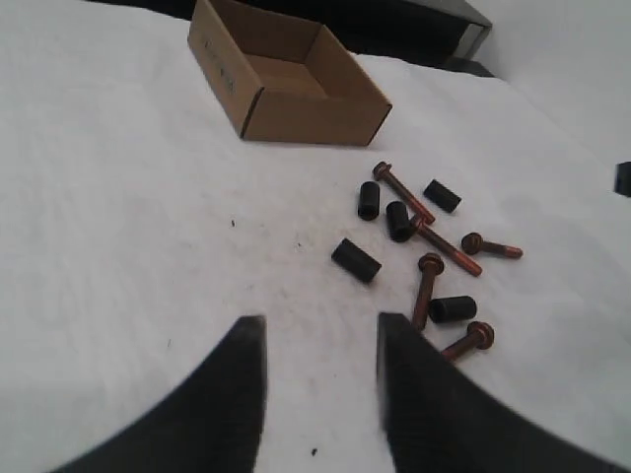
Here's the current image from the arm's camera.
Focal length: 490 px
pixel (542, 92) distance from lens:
82 centimeters
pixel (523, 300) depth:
41 centimeters
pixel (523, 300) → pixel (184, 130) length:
31 centimeters
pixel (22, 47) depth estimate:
38 centimeters
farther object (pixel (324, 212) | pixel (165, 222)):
pixel (324, 212)
